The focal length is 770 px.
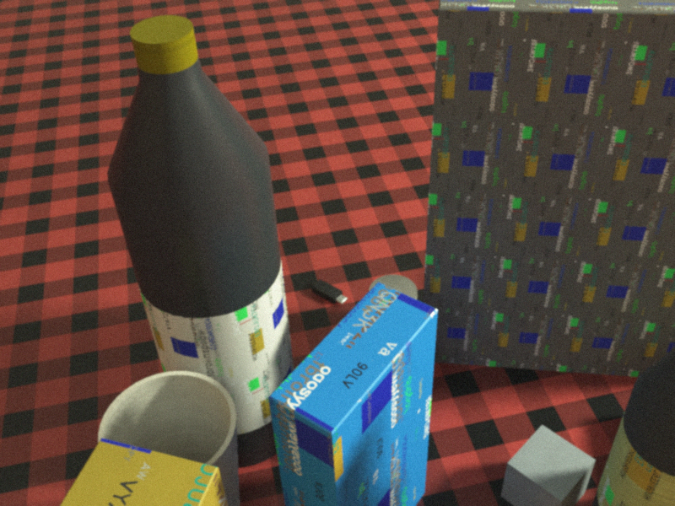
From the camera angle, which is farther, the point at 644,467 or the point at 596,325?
the point at 596,325

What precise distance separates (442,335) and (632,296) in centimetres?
13.9

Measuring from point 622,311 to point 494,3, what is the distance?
24.9 cm

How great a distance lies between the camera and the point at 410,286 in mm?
483

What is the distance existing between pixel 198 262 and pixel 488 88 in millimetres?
192

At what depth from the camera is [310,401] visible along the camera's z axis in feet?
1.195

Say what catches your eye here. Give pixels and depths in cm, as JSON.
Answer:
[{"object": "bottle", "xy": [202, 230], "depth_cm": 40.1}, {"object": "block", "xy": [547, 472], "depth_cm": 49.1}, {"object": "plug", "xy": [328, 292], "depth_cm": 66.4}, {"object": "box", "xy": [360, 408], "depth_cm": 36.8}]

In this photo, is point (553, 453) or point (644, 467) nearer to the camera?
point (644, 467)

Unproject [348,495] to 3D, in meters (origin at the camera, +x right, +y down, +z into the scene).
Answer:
(0.006, 0.126, 0.401)

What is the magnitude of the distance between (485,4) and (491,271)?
0.633 ft

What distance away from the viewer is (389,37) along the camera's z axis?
1.024 m

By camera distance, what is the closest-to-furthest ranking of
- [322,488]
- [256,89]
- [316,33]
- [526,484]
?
[322,488] → [526,484] → [256,89] → [316,33]

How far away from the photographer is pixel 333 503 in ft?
1.288

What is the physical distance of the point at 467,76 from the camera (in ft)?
1.446

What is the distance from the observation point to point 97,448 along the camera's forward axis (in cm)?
36.8

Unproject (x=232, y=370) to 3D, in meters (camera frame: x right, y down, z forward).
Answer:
(-0.065, 0.073, 0.477)

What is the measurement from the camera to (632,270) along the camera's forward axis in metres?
0.522

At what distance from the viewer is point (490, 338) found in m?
0.585
